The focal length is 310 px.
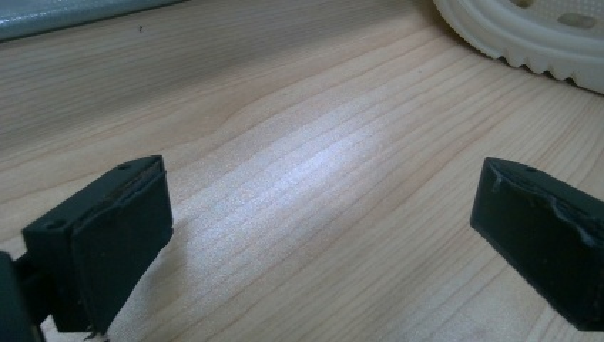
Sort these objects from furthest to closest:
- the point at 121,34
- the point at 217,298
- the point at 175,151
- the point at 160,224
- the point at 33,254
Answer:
the point at 121,34, the point at 175,151, the point at 217,298, the point at 160,224, the point at 33,254

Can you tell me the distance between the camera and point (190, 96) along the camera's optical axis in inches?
5.43

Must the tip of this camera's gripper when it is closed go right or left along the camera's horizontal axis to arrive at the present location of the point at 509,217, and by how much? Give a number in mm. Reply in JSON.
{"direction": "right", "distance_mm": 42}

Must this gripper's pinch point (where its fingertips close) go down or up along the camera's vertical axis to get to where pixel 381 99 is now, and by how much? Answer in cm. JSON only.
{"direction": "up", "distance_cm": 4.0}

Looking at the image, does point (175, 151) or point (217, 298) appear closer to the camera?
point (217, 298)

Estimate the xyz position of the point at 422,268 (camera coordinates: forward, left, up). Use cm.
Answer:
(12.3, -4.8, -3.9)

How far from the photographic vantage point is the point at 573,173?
16.6cm

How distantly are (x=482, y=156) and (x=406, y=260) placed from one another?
0.246ft

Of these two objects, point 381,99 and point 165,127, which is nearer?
point 165,127

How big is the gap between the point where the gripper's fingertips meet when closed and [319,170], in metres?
0.02

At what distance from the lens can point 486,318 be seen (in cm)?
11.9

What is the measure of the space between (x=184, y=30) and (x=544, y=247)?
0.550 feet

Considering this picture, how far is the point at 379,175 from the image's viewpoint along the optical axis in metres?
0.14

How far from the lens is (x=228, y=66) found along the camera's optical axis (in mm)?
151

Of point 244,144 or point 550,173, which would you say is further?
point 550,173

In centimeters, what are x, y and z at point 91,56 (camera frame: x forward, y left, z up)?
(13.7, 9.4, 5.1)

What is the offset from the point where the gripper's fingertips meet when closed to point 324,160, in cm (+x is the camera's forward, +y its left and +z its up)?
(2.6, 0.0, 0.7)

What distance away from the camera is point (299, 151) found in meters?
0.14

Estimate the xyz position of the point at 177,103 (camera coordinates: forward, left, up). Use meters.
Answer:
(0.135, 0.055, 0.030)

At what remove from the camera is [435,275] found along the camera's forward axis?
0.12 m

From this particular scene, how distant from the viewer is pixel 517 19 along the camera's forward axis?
175 mm

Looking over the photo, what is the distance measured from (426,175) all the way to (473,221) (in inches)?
2.25

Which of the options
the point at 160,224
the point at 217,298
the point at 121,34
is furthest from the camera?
the point at 121,34

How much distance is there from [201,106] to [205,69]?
0.02 meters

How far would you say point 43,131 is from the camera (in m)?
0.12

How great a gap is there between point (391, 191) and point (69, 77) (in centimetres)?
14.6

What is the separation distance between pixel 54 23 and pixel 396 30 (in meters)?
0.18
